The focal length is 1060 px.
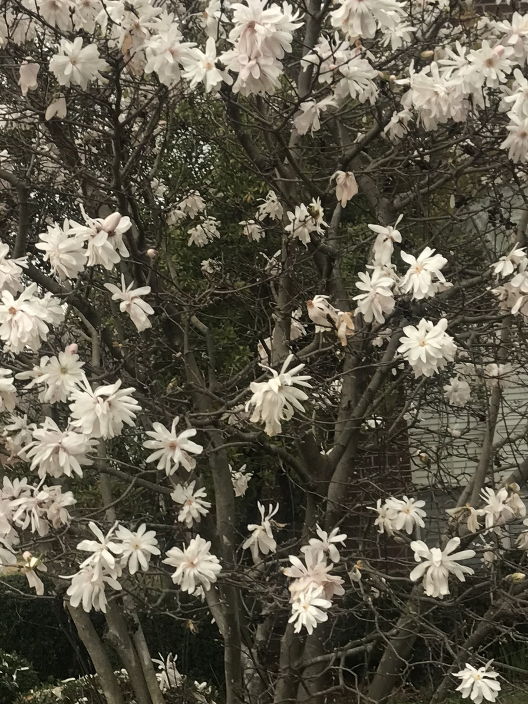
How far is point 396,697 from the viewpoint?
26.8ft

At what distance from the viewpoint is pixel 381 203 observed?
408cm

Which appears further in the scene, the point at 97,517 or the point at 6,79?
the point at 97,517

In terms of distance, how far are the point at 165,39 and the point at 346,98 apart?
95 centimetres

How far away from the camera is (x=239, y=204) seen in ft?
18.0

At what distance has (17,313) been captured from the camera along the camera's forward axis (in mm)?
2866

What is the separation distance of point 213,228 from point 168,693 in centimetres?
221

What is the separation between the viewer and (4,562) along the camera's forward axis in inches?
130

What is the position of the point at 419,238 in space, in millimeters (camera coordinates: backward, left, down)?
(-5210, -768, -561)

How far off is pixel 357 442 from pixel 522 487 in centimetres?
74

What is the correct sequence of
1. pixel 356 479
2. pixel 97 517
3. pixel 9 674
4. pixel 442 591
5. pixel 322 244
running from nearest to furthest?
pixel 442 591 < pixel 322 244 < pixel 356 479 < pixel 97 517 < pixel 9 674

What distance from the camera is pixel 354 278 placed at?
5.81 meters

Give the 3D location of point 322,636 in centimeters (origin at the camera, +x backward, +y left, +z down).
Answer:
(-407, -22, 106)

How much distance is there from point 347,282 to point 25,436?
8.29ft

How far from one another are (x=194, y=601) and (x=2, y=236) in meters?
2.32

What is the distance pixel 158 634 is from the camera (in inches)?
307

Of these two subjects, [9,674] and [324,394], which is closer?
[324,394]

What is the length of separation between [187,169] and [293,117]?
6.95 feet

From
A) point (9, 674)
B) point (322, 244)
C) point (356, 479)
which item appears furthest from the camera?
point (9, 674)

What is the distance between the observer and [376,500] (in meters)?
4.32

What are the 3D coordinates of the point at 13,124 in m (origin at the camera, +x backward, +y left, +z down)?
(-4.16, 0.98, -0.89)

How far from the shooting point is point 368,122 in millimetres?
4690
